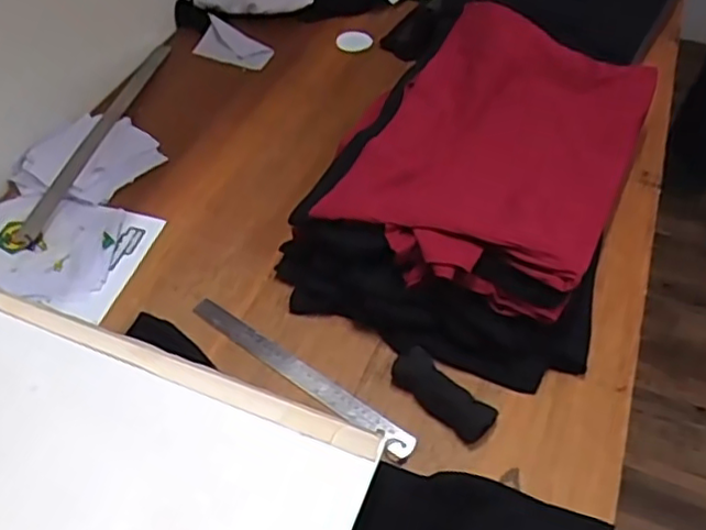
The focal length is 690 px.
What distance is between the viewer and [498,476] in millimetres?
744

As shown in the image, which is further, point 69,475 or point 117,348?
point 117,348

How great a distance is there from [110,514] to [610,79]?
0.869 meters

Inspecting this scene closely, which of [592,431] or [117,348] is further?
[592,431]

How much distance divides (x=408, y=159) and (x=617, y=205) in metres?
0.315

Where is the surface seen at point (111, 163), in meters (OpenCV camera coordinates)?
(-0.355, -0.149, 1.015)

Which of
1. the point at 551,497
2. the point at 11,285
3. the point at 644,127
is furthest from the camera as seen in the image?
the point at 644,127

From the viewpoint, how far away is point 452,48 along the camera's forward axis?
3.414 feet

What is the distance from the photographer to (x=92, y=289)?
886mm

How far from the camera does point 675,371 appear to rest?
5.757 feet

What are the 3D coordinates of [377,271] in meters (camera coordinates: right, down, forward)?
(0.029, 0.007, 0.814)

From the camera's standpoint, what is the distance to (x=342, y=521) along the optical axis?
54.6 cm

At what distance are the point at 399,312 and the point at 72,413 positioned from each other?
0.383 metres

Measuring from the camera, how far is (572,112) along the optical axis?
1003 millimetres

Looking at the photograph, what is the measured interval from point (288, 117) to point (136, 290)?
1.361 ft

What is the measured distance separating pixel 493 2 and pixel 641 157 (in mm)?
345

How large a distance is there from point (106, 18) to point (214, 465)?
3.105 ft

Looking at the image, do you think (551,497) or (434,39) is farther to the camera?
(434,39)

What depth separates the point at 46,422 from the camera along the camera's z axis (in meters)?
0.587

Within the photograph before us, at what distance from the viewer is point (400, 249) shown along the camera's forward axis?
2.586ft

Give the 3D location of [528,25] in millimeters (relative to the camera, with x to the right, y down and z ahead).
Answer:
(264, -360, 1041)

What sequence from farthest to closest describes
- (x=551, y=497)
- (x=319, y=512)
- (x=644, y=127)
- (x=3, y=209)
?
(x=644, y=127) → (x=3, y=209) → (x=551, y=497) → (x=319, y=512)

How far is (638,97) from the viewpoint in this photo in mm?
1029
